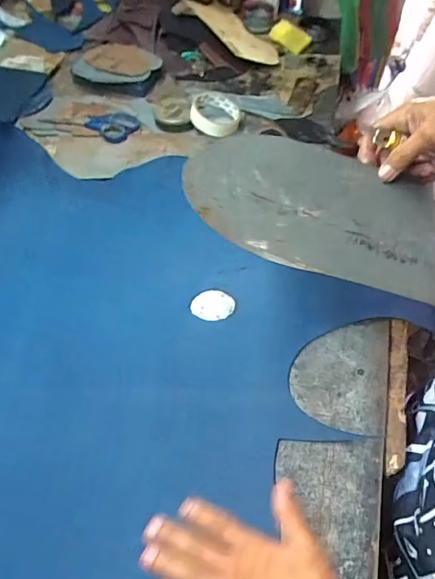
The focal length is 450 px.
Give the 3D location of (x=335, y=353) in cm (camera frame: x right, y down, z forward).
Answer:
(13.3, 7.2, 50.5)

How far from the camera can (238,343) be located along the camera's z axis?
524 millimetres

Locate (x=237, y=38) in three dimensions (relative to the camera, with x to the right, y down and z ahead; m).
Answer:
(0.042, -0.524, 0.951)

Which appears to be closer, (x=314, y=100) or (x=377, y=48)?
(x=314, y=100)

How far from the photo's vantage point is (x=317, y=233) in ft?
1.401

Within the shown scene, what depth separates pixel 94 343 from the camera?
543 mm

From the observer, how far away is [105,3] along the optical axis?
3.401ft

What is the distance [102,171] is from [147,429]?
0.425 metres

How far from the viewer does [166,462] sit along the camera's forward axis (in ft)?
1.465

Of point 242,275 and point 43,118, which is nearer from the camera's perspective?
point 242,275

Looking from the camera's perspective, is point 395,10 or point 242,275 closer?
point 242,275

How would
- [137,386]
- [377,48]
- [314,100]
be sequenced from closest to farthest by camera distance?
[137,386] → [314,100] → [377,48]

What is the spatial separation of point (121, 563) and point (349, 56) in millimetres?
1040

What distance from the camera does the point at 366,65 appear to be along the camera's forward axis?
1029mm

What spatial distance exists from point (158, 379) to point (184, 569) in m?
0.190

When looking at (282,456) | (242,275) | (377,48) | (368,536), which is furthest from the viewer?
(377,48)

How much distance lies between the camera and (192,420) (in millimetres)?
477

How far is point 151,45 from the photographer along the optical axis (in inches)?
37.56

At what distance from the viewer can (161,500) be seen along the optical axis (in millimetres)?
425

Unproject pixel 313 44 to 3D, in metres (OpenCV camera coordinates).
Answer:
(0.214, -0.546, 1.013)

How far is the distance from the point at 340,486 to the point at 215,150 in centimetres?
33.4

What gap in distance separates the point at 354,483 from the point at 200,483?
0.481ft

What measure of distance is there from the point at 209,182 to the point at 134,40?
28.75 inches
